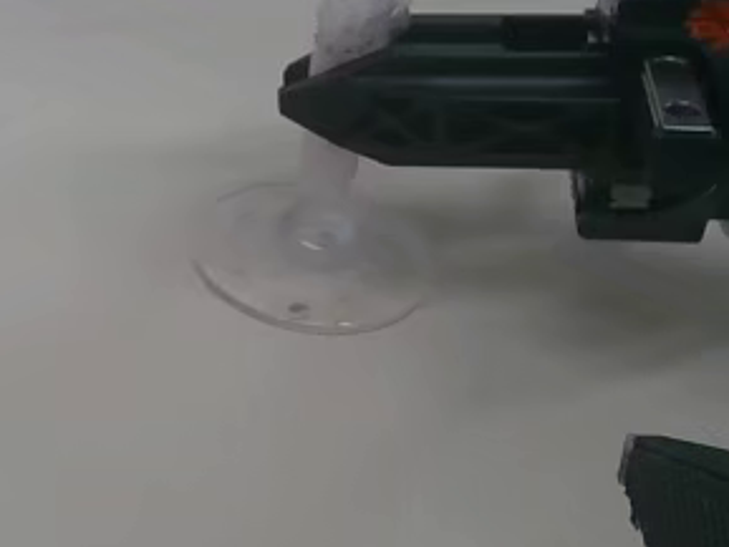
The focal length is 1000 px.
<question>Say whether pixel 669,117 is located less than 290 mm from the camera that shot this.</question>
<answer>yes</answer>
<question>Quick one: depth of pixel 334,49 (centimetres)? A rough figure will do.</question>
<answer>That's 24 cm.</answer>
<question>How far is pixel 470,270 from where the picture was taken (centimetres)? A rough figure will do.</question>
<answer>The camera is 28 cm from pixel 470,270.</answer>
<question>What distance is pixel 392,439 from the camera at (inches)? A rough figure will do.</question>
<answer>About 9 in.</answer>
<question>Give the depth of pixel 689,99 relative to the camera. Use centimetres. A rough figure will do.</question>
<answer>Maybe 22 cm.</answer>
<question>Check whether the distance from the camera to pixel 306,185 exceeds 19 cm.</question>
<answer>yes</answer>
